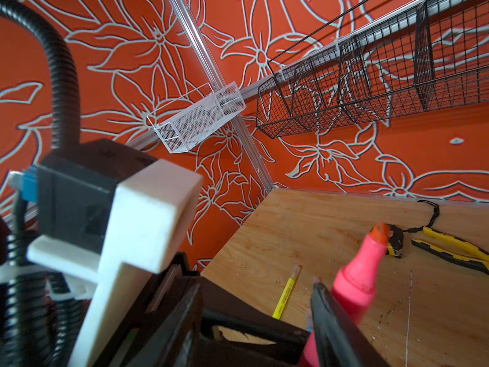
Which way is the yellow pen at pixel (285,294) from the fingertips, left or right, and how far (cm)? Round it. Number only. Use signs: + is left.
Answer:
-7
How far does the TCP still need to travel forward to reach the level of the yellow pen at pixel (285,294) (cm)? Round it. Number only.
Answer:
25
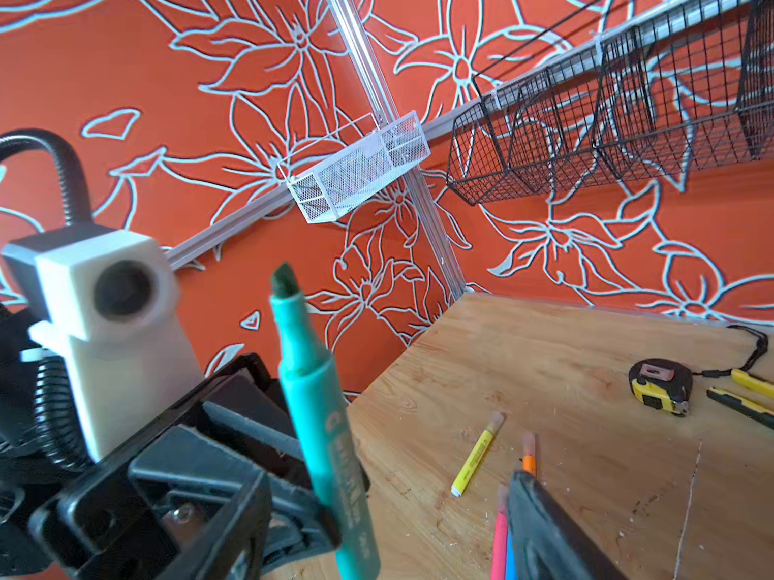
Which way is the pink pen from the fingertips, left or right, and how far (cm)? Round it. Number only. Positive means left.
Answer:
-12
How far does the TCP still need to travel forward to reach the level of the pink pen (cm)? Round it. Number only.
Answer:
16
